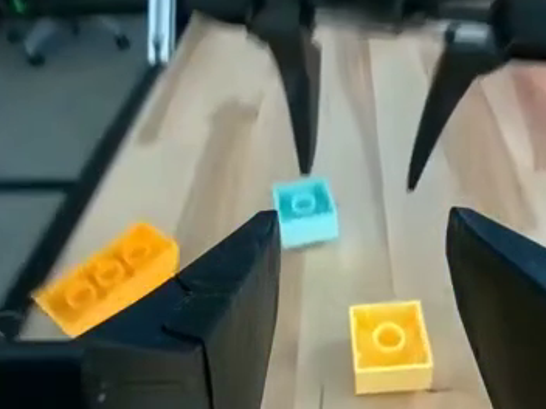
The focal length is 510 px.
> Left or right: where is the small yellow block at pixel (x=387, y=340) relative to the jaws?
Right.
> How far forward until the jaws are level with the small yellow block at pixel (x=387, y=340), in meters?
~0.080 meters.
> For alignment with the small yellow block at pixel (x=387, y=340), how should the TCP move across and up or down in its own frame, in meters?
Right: 0.016 meters, down: 0.095 meters.
